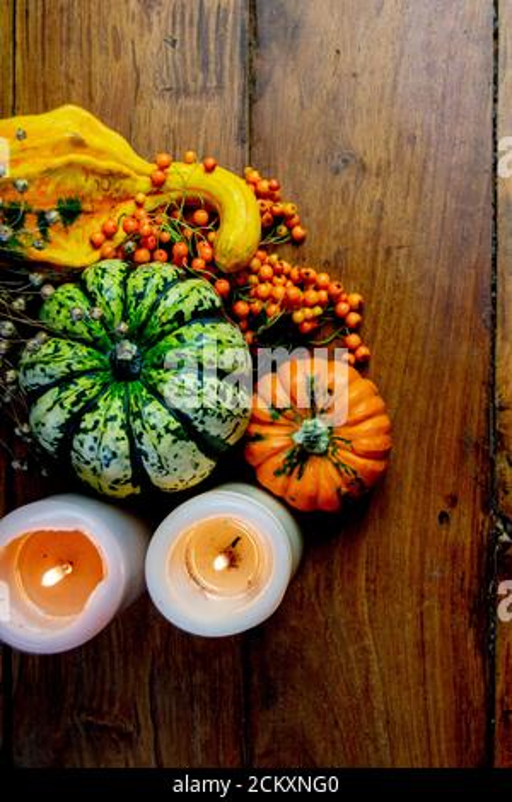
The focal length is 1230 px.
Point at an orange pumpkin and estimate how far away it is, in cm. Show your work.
Pixel: (318, 434)
Edges: (302, 357), (335, 511)
Size in the image = √((335 − 302)² + (511 − 357)²) = 157 px
Physical size ≈ 7.8 cm
Distance from the camera = focal length × physical size / size in the image = 1230 × 7.8 / 157 = 61.1 cm
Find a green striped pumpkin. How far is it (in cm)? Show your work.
Pixel: (137, 377)
Edges: (93, 265), (181, 488)
Size in the image = √((181 − 93)² + (488 − 265)²) = 240 px
Physical size ≈ 11.4 cm
Distance from the camera = focal length × physical size / size in the image = 1230 × 11.4 / 240 = 58.4 cm
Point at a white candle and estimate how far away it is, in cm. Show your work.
Pixel: (222, 560)
Edges: (161, 611), (285, 509)
Size in the image = √((285 − 161)² + (611 − 509)²) = 161 px
Physical size ≈ 7.7 cm
Distance from the camera = focal length × physical size / size in the image = 1230 × 7.7 / 161 = 58.8 cm
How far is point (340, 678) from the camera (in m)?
0.669
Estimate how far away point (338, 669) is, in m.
0.669
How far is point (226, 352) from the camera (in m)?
0.591
